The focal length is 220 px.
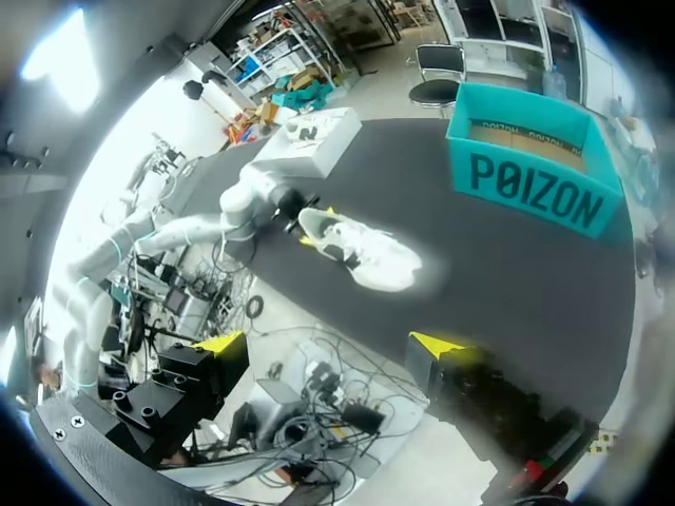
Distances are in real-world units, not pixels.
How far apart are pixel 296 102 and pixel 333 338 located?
10.790 feet

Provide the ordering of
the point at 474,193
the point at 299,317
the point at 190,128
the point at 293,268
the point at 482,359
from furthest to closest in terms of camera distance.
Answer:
the point at 190,128 → the point at 299,317 → the point at 293,268 → the point at 474,193 → the point at 482,359

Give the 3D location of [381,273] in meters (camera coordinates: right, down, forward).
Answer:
(0.094, 0.034, 0.406)

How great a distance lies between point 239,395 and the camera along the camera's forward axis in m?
1.387

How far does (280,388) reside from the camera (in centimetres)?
104.8

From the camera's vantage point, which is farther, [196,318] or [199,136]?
[199,136]

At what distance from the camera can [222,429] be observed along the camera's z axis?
4.302ft

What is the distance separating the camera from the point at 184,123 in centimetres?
328.0

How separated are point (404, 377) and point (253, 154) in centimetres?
144.1

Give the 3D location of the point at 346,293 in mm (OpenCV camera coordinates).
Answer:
(35, 85, 490)

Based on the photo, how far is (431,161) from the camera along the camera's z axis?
0.522 meters

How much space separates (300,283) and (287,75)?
12.400 feet

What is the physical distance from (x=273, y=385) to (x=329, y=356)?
1.165ft

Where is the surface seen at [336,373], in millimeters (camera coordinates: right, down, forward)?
(33, 606, 1027)

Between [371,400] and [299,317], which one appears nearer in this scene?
[371,400]

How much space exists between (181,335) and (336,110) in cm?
220.0

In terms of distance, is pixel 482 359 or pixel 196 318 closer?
pixel 482 359

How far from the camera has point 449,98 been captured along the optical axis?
2.888 ft

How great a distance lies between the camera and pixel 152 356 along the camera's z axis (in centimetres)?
231.0

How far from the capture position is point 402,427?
2.559 feet

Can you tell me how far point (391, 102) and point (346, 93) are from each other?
105.9cm

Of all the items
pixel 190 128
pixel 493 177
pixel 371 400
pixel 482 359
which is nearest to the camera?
pixel 482 359

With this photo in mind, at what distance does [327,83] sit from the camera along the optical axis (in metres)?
2.792
